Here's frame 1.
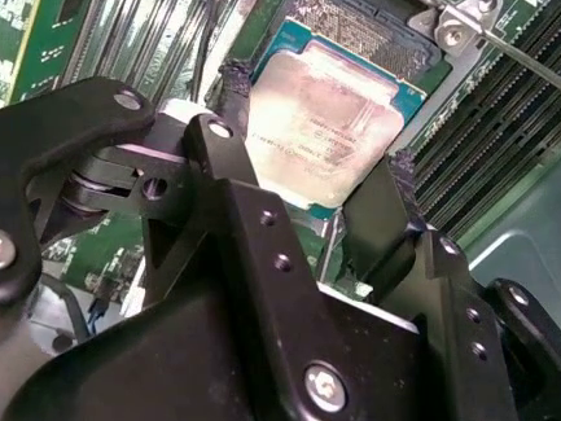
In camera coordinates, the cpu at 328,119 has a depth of one hundred forty-two millimetres.
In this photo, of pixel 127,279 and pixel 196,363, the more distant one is pixel 127,279.
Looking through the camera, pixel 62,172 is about eighty-six millimetres away.
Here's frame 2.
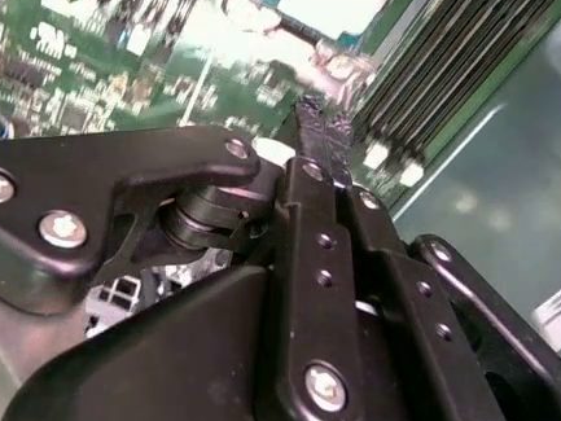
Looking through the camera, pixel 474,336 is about one hundred seven millimetres away.
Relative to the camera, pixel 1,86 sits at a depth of two hundred thirty-two millimetres.
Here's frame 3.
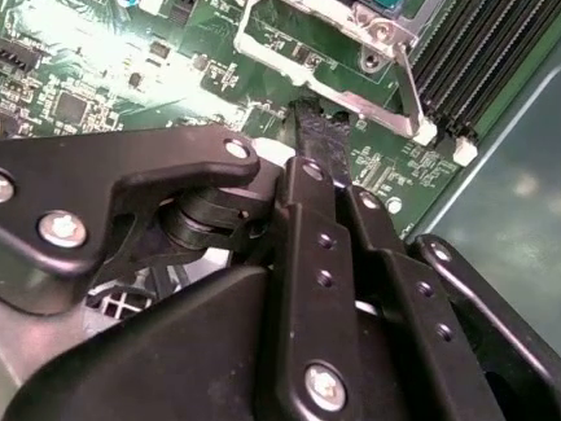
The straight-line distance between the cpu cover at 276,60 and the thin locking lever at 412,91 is fifty-five millimetres.
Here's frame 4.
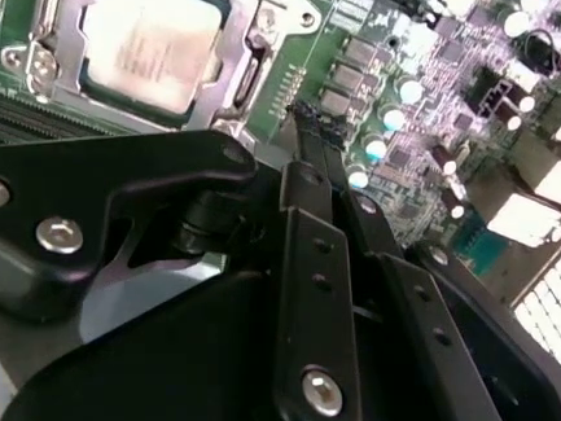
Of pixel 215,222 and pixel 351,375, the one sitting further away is pixel 215,222.
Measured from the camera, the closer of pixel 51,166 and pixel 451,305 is pixel 51,166.
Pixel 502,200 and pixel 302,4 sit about one hundred one millimetres from each other.
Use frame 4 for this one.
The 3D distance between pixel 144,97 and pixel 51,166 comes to one hundred eleven millimetres.
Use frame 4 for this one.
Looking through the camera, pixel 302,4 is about one hundred seventy-three millimetres away.
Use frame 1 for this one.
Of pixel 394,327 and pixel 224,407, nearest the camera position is pixel 224,407.
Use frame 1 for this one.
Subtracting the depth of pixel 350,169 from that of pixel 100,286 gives eighty-two millimetres.
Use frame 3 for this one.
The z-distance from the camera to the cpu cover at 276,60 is two hundred one millimetres.
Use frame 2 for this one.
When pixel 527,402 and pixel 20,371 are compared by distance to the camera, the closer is pixel 20,371.
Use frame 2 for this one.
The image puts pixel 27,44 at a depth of two hundred nineteen millimetres.
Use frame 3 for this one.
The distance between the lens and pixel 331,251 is ninety-two millimetres.
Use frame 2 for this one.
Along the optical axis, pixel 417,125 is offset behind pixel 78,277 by one hundred sixty-nine millimetres.
